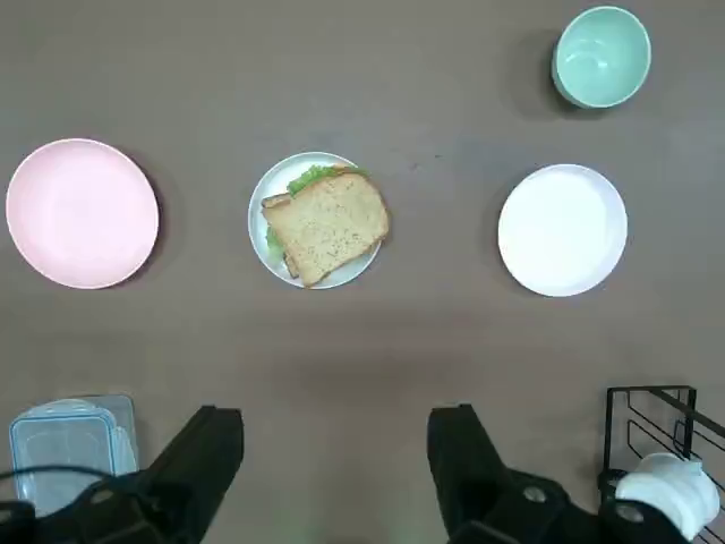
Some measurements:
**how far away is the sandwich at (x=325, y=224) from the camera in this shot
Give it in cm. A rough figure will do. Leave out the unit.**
55

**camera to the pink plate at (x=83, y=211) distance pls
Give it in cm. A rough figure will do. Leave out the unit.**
60

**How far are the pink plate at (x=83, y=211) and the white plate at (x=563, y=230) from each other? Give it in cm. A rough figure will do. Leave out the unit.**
67

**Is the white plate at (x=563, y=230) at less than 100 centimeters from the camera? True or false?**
true

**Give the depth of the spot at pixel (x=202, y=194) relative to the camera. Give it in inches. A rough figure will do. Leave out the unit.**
24

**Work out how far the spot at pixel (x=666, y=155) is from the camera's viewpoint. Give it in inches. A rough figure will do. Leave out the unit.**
24

